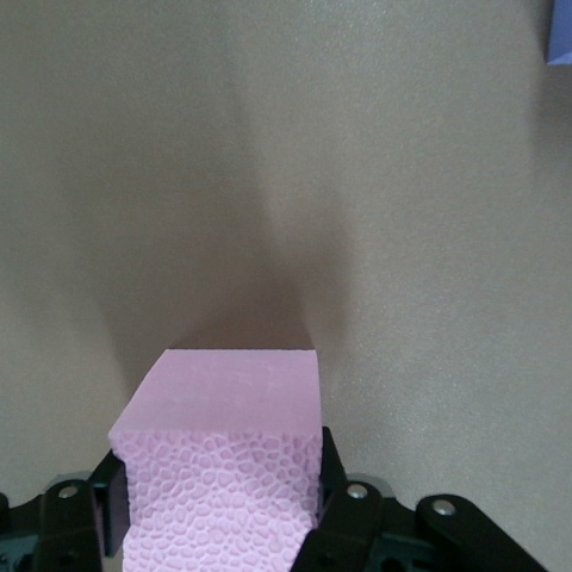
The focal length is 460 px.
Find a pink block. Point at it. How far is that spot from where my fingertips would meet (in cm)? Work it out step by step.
Where the fingertips would meet: pixel (227, 465), depth ≈ 16.4 cm
Pink block: pixel (217, 435), depth ≈ 12.8 cm
Forward = object depth - fingertip depth = 12.8 - 16.4 = -3.6 cm
Right of the fingertips ≈ 0.0 cm
Down from the fingertips ≈ -2.2 cm
Straight-line distance = sqrt(forward^2 + right^2 + down^2) = sqrt((-3.6)^2 + 0.0^2 + (-2.2)^2) = 4.2 cm
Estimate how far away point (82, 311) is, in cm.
18.5
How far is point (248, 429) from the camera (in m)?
0.128
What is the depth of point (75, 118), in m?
0.167
